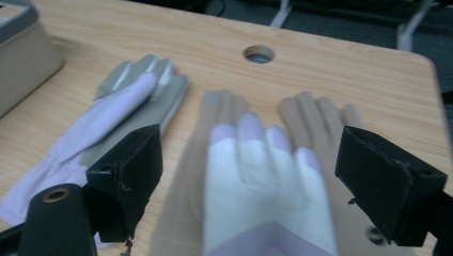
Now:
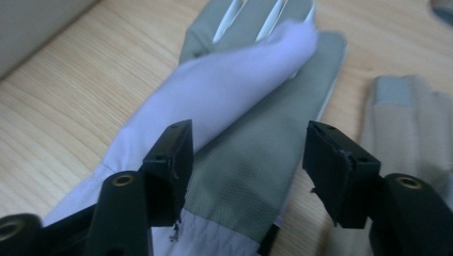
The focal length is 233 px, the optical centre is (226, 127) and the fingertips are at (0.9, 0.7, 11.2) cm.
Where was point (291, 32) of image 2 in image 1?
[141, 77]
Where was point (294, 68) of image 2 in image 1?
[145, 93]
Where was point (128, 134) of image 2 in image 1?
[61, 142]
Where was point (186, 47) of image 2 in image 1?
[97, 95]
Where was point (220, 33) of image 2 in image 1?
[117, 85]
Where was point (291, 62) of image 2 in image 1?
[142, 91]
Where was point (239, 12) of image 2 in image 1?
[129, 72]
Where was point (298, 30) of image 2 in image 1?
[145, 76]
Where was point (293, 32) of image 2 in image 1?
[142, 77]
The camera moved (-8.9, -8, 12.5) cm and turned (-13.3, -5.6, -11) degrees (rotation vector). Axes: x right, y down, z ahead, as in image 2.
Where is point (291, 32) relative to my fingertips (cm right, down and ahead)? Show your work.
In image 1: (141, 77)
Lens distortion: small
Without the rotation = (141, 77) rotated by (13.3, 5.6, 11) degrees = (177, 4)
Shift in x = 177 − 291 = -114 px
Pixels from centre = 177 − 226 = -49 px
Depth = (focal length × move right − pixels from centre × move ahead) / shift = (233 × (-8.9) − (-49) × 12.5) / (-114) = (-2073.7 − (-612.5)) / (-114) = -1461.2 / (-114) = 12.8 cm
Right of the camera = (x − centre x) × depth / focal length = (291 − 226) × 12.8 / 233 = 3.6 cm
Down from the camera = (y − centre y) × depth / focal length = (32 − 127) × 12.8 / 233 = -5.2 cm
Offset = (right, down, depth) − fingertips = (3.6, -5.2, 12.8) − (0.9, 0.7, 11.2) = (2.7, -5.9, 1.6) cm
Would the fingertips close on that exact spot? no
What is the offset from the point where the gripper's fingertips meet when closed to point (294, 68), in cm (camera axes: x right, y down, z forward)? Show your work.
In image 1: (145, 93)
Lens distortion: small
Without the rotation = (145, 93) rotated by (13.3, 5.6, 11) degrees = (179, 23)
Shift in x = 179 − 294 = -115 px
Pixels from centre = 179 − 226 = -47 px
Depth = (focal length × move right − pixels from centre × move ahead) / shift = (233 × (-8.9) − (-47) × 12.5) / (-115) = (-2073.7 − (-587.5)) / (-115) = -1486.2 / (-115) = 12.9 cm
Right of the camera = (x − centre x) × depth / focal length = (294 − 226) × 12.9 / 233 = 3.8 cm
Down from the camera = (y − centre y) × depth / focal length = (68 − 127) × 12.9 / 233 = -3.3 cm
Offset = (right, down, depth) − fingertips = (3.8, -3.3, 12.9) − (0.9, 0.7, 11.2) = (2.9, -4.0, 1.7) cm
Would the fingertips close on that exact spot? no
